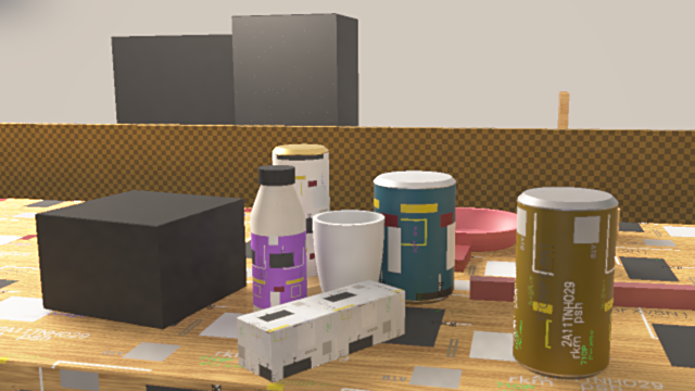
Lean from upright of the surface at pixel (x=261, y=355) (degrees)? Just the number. 0
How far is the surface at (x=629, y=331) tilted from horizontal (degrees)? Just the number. 0
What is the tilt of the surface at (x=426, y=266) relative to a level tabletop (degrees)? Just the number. 90
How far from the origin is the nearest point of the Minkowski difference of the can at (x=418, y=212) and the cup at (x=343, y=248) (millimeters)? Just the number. 7
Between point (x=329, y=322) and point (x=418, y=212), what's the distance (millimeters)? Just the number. 152
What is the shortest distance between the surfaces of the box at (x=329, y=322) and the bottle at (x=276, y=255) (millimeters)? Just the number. 35
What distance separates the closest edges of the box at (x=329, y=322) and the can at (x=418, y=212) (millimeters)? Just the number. 50
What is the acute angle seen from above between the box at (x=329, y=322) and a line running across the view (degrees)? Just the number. 42
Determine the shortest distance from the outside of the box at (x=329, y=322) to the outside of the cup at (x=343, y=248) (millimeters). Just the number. 8
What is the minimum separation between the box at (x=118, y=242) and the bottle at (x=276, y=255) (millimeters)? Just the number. 52
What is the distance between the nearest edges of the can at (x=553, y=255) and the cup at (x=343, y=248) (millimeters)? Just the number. 127
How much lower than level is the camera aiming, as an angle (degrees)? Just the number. 10
